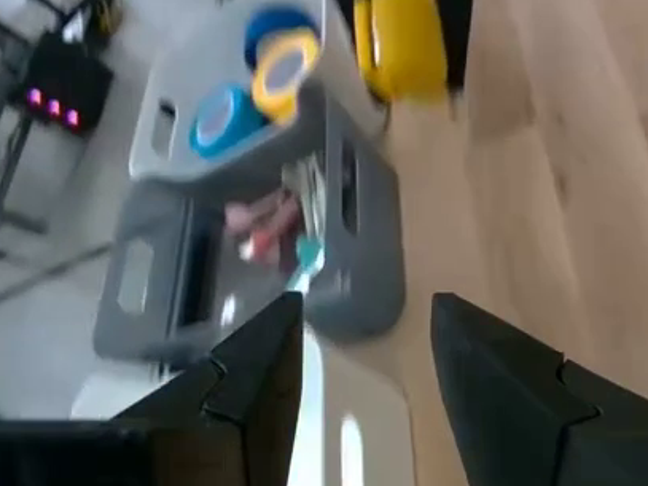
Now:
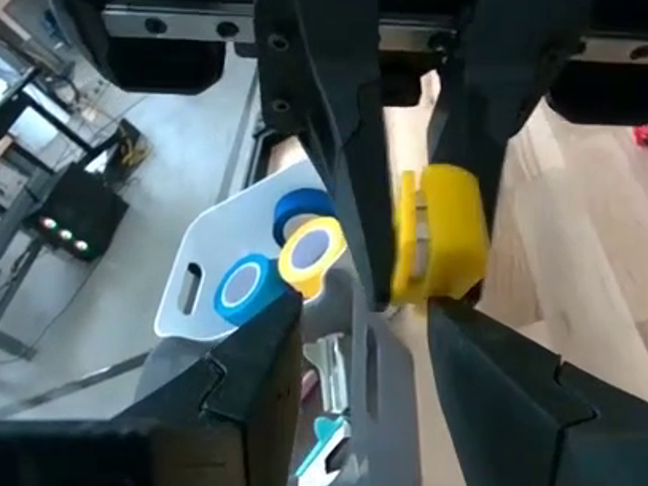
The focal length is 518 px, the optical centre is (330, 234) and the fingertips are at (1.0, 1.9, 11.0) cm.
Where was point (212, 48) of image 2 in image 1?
out of view
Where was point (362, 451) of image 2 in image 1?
[344, 265]
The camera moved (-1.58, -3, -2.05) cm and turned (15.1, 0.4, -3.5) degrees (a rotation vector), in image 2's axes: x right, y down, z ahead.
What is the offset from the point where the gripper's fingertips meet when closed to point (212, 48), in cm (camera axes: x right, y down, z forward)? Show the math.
In image 1: out of view, so can't triangulate
Estimated depth ≈ 16.8 cm
Right of the camera = (x - centre x) · depth / focal length = (212 - 330) · 16.8 / 518 = -3.8 cm
Down from the camera = (y - centre y) · depth / focal length = (48 - 234) · 16.8 / 518 = -6.0 cm
From the fingertips = (right, down, depth) - fingertips = (-3.8, -6.0, 16.8) - (1.0, 1.9, 11.0) = (-4.8, -7.9, 5.8) cm
If I closed now, would that point be between the fingertips? no
